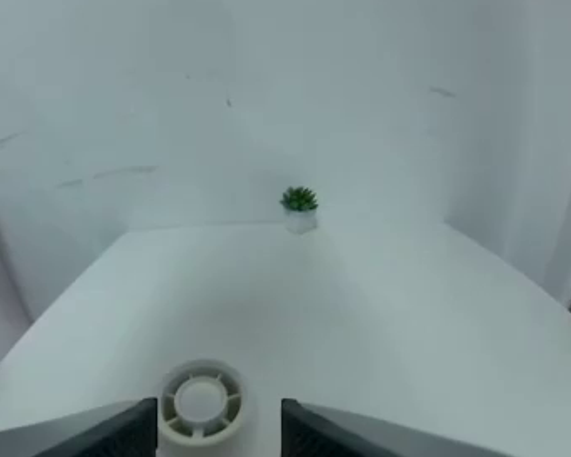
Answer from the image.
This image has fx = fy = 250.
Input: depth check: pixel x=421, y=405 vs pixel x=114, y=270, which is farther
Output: pixel x=114, y=270
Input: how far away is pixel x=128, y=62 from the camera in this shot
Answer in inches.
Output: 16.6 inches
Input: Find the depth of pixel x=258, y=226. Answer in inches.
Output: 21.4 inches
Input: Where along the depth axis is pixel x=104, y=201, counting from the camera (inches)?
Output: 19.3 inches
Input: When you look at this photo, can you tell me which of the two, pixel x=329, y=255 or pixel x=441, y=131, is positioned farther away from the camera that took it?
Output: pixel x=441, y=131
